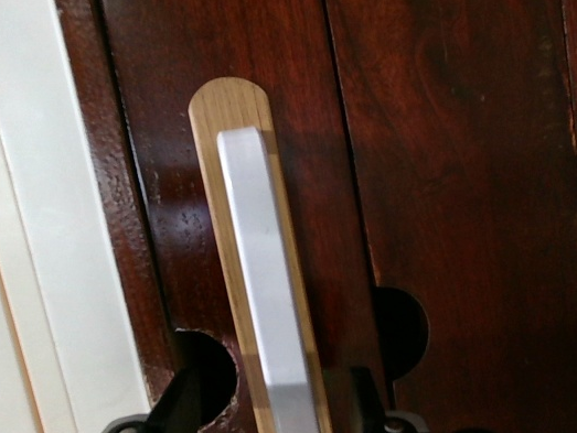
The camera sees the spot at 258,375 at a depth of 15.8 centimetres.
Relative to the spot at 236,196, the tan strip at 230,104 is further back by 2.3 centimetres.
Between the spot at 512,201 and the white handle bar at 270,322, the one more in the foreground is the white handle bar at 270,322.
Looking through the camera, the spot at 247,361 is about 16.0 centimetres away.
